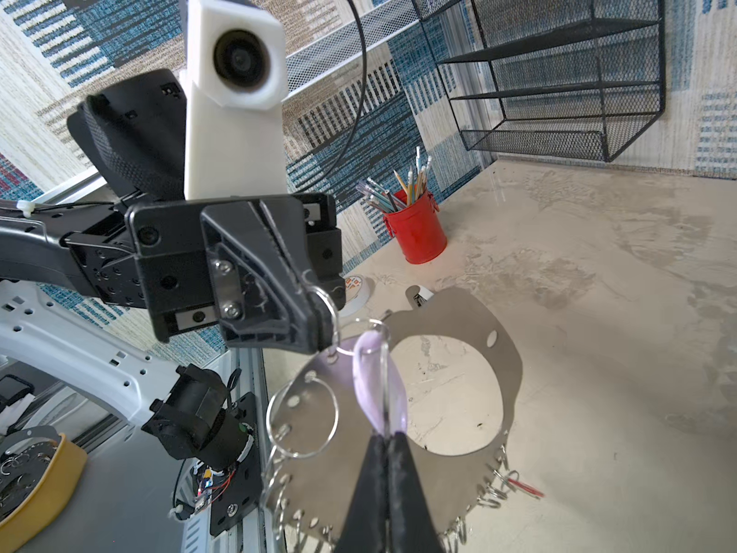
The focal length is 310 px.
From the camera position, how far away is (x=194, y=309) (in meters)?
0.161

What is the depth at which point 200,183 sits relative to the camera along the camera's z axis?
0.157 metres

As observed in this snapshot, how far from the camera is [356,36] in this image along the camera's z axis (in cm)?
59.8

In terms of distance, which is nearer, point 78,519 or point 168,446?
point 168,446

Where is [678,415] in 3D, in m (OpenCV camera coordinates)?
(0.269, 0.112, 0.253)

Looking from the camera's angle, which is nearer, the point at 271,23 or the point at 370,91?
the point at 271,23

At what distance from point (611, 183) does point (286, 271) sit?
1.971 feet

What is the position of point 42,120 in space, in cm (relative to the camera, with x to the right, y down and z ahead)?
(-51.4, -22.9, 52.2)

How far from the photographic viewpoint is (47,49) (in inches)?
19.54

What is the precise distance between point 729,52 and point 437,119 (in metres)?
0.496

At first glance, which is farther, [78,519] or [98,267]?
[78,519]

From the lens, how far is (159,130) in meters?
0.194

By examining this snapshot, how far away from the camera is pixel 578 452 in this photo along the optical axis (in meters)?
0.271

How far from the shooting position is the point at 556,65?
1.773 feet

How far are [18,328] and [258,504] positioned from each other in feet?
1.047

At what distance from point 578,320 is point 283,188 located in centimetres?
36.4

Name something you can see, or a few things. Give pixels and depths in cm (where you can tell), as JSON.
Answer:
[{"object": "key ring", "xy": [490, 502]}, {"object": "lilac key", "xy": [370, 379]}, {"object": "red key", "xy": [522, 486], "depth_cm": 27.6}]

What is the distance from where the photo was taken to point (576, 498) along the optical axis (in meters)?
0.251
